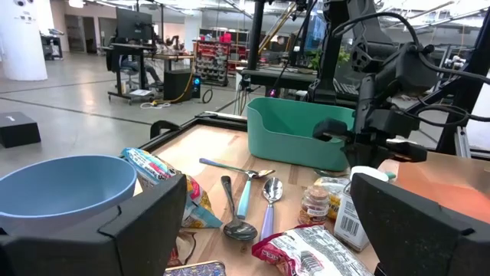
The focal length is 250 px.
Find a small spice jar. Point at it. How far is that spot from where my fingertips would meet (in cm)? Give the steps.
Where the fingertips would meet: pixel (270, 184), depth: about 11.0 cm
Small spice jar: pixel (314, 211), depth: about 36.0 cm
Forward = object depth - fingertip depth = 36.0 - 11.0 = 25.0 cm
Right of the fingertips: about 8.7 cm
Down from the fingertips: about 8.3 cm
Distance = sqrt(forward^2 + right^2 + down^2) = sqrt(25.0^2 + 8.7^2 + 8.3^2) = 27.7 cm
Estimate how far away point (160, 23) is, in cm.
489.9
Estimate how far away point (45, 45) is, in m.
5.547
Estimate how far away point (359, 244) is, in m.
0.323
